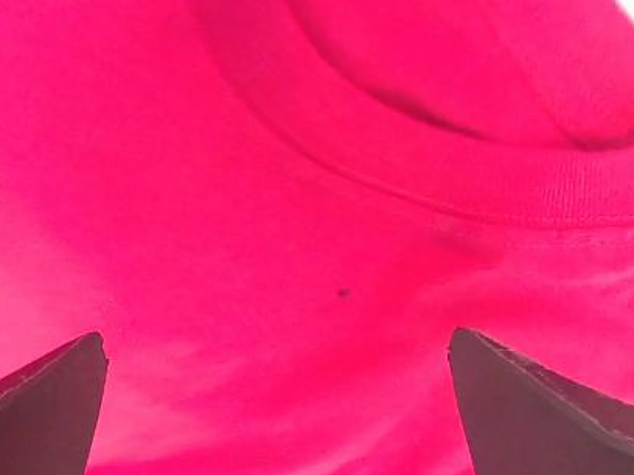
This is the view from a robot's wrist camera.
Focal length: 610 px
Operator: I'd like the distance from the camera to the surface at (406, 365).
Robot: about 0.198 meters
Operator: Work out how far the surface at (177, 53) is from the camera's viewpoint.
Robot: about 0.167 meters
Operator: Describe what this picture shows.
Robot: A close-up of a bright pinkish-red shirt with a ribbed neckline and a small dark speck on the fabric, with two dark gripper fingers at the lower corners.
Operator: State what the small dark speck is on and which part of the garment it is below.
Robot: The speck is on the pinkish-red fabric, below the neckline.
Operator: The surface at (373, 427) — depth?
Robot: about 0.210 meters
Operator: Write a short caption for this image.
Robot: A gripper's view of a bright pinkish-red shirt near its neckline.
